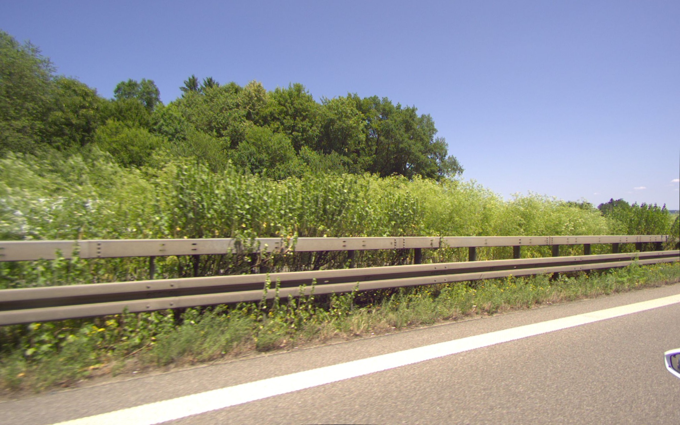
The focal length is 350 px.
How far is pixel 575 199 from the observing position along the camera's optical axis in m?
9.08

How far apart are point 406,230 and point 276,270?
225 cm

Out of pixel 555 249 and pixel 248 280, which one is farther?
pixel 555 249

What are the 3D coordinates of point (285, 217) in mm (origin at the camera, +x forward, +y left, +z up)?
(4864, 794, -39)

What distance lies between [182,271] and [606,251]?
908 cm

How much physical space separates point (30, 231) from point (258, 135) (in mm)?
30057

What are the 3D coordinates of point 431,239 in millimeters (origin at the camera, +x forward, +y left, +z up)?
(5834, -1482, -390)

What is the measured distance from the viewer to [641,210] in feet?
32.3

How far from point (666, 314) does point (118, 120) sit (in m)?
35.5

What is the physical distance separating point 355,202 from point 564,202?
6.90m

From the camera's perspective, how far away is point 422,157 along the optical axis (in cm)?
5654

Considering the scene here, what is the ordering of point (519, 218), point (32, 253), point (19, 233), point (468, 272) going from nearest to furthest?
point (32, 253) → point (19, 233) → point (468, 272) → point (519, 218)

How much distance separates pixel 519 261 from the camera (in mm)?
6614

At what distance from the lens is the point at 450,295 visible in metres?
5.65

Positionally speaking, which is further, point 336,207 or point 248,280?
point 336,207

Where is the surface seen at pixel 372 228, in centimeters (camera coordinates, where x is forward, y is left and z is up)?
(557, -48, -21)

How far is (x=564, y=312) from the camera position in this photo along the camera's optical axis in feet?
18.0

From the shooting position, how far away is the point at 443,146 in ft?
238

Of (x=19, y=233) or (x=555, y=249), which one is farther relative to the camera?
(x=555, y=249)

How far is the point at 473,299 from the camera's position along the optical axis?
18.2ft

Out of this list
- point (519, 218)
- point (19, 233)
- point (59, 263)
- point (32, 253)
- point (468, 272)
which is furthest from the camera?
point (519, 218)

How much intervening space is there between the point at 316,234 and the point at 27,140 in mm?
38923

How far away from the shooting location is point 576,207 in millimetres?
9181
